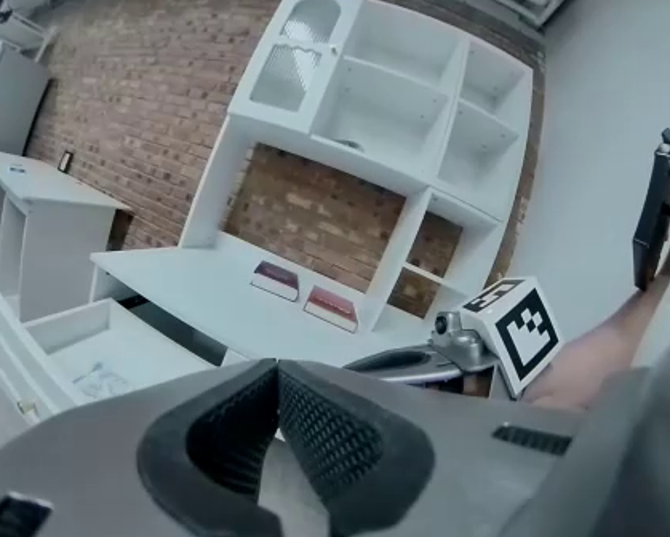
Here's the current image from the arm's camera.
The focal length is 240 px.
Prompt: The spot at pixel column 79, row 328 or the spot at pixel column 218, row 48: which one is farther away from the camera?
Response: The spot at pixel column 218, row 48 is farther.

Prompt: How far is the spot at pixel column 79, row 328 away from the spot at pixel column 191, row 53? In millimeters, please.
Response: It comes to 1462 mm.

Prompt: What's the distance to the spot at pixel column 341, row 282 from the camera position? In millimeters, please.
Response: That's 1067 mm.

